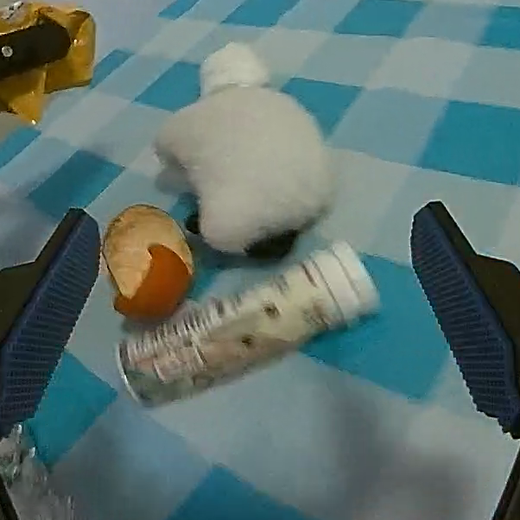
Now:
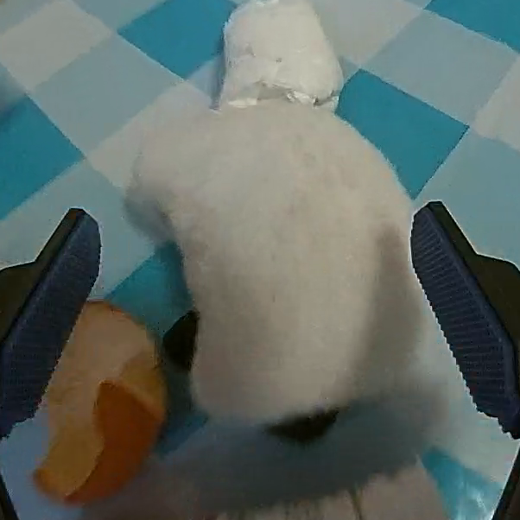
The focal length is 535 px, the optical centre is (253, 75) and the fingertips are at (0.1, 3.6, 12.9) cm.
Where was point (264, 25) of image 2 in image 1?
[218, 59]
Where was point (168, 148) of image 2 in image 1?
[168, 122]
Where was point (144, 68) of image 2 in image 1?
[154, 114]
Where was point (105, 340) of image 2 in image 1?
[149, 225]
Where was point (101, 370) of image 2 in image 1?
[150, 239]
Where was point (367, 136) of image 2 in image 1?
[292, 98]
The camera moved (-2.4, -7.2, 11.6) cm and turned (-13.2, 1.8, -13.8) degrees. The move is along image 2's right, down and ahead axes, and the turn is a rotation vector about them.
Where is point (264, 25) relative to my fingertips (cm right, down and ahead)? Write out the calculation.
Match in image 1: (218, 59)
Lens distortion: small
Without the rotation = (218, 59) rotated by (13.2, -1.8, 13.8) degrees = (220, -77)
Parallax in y = -77 - 25 = -102 px
Pixels from centre = -77 - 75 = -152 px
Depth = (focal length * move down - pixels from centre * move ahead) / parallax = (535 * (-7.2) - (-152) * 11.6) / (-102) = (-3852 - (-1763.2)) / (-102) = -2088.8 / (-102) = 20.5 cm
Right of the camera = (x - centre x) * depth / focal length = (264 - 253) * 20.5 / 535 = 0.4 cm
Down from the camera = (y - centre y) * depth / focal length = (25 - 75) * 20.5 / 535 = -1.9 cm
From the fingertips = (right, down, depth) - fingertips = (0.4, -1.9, 20.5) - (0.1, 3.6, 12.9) = (0.3, -5.5, 7.6) cm
Would the fingertips close on that exact spot? no
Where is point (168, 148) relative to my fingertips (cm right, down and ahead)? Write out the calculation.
Match in image 1: (168, 122)
Lens distortion: small
Without the rotation = (168, 122) rotated by (13.2, -1.8, 13.8) degrees = (156, -25)
Parallax in y = -25 - 148 = -173 px
Pixels from centre = -25 - 75 = -100 px
Depth = (focal length * move down - pixels from centre * move ahead) / parallax = (535 * (-7.2) - (-100) * 11.6) / (-173) = (-3852 - (-1160)) / (-173) = -2692 / (-173) = 15.6 cm
Right of the camera = (x - centre x) * depth / focal length = (168 - 253) * 15.6 / 535 = -2.5 cm
Down from the camera = (y - centre y) * depth / focal length = (148 - 75) * 15.6 / 535 = 2.1 cm
From the fingertips = (right, down, depth) - fingertips = (-2.5, 2.1, 15.6) - (0.1, 3.6, 12.9) = (-2.6, -1.5, 2.7) cm
Would the fingertips close on that exact spot? no
